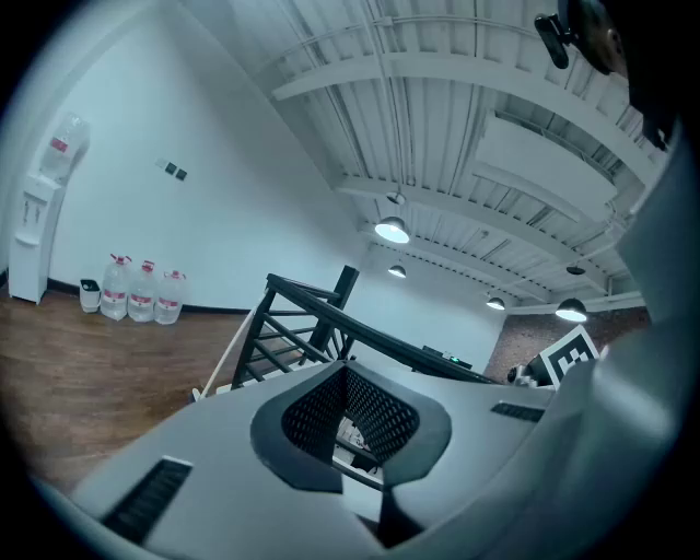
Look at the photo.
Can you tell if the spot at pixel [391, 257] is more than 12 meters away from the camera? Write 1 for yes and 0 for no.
0
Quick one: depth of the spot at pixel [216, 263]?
166.7 centimeters.
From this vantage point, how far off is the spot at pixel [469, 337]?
470.9 centimeters.
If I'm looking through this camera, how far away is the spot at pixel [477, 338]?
461.5 centimeters.
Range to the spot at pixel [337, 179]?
288.9 centimeters.
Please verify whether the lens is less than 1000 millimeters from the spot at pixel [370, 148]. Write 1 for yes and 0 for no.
0
